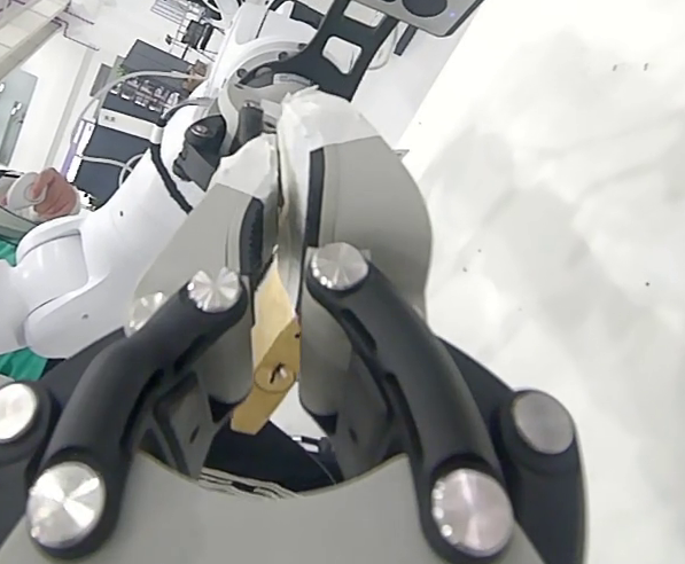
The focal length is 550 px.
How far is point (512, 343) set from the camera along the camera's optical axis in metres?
0.380

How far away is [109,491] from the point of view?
0.065m

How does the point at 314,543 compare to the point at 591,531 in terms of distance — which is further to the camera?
the point at 591,531

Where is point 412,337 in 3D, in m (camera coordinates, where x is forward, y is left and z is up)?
(0.085, -0.010, -0.007)

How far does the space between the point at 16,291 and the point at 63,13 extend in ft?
19.231

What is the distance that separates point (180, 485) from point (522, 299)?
33.6 cm

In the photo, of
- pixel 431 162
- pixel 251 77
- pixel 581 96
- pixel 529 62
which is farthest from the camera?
pixel 431 162

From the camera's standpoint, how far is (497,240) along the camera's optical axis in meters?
0.411

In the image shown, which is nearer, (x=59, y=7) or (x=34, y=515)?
(x=34, y=515)

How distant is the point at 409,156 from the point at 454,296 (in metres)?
0.171

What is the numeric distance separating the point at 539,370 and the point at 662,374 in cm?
7.2

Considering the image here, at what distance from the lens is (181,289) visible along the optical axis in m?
0.088

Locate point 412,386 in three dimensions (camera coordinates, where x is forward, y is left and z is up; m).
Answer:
(0.079, -0.009, -0.013)

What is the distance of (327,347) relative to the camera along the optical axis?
0.097 m

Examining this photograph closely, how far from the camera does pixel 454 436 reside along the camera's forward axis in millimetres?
74

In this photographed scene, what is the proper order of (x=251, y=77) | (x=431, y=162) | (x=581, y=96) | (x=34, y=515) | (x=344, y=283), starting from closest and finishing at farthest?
(x=34, y=515), (x=344, y=283), (x=251, y=77), (x=581, y=96), (x=431, y=162)

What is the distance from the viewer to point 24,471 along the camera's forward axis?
0.230ft

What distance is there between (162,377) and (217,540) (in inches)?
0.97

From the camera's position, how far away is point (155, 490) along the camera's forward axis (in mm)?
68

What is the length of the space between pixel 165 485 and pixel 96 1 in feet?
20.391

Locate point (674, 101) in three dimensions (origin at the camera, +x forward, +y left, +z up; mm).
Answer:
(310, -181, 98)

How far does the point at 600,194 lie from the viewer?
341mm
